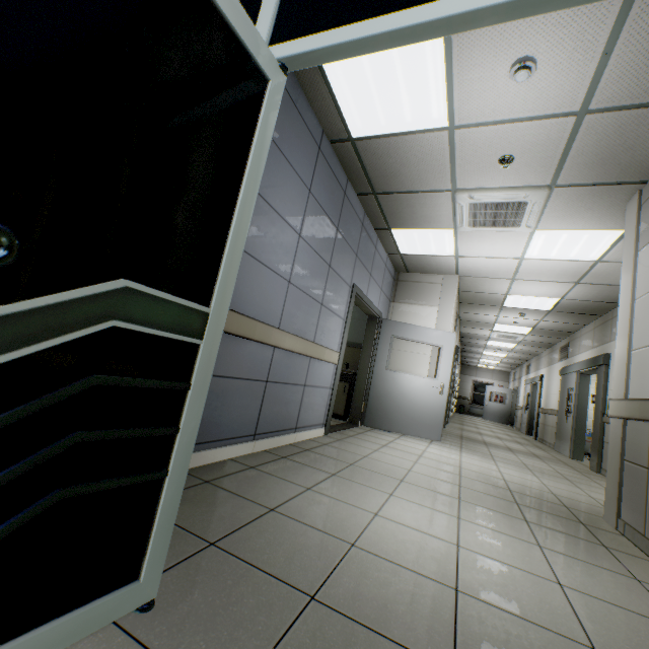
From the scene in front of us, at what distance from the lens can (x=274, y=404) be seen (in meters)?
3.21

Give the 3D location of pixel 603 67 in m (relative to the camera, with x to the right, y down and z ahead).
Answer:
(1.96, -1.81, 2.28)

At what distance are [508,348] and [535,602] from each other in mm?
13451

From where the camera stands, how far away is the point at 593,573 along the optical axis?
192cm

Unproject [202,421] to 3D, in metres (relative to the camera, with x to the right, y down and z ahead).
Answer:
(-0.88, 0.70, 2.34)

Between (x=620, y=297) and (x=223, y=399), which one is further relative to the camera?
(x=620, y=297)

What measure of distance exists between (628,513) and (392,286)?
506 cm

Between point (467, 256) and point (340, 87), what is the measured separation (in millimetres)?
3750

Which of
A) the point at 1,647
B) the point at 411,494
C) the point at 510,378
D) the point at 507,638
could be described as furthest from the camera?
the point at 510,378

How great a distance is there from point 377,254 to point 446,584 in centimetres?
490

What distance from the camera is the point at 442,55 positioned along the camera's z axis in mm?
2410

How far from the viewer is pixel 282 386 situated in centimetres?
331

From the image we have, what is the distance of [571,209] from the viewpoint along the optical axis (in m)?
3.85

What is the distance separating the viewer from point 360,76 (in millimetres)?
2715

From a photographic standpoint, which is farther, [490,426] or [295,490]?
[490,426]

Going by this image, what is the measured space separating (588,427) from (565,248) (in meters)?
8.52

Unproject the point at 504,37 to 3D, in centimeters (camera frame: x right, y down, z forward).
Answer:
(123, -196, 221)

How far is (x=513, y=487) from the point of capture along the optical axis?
12.1 ft

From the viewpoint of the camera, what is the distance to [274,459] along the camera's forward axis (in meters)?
2.85

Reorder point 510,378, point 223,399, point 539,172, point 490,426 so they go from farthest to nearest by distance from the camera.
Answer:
1. point 510,378
2. point 490,426
3. point 539,172
4. point 223,399

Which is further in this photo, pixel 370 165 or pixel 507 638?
pixel 370 165

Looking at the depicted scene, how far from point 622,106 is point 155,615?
4.14m

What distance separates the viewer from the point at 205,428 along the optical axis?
2.38 meters
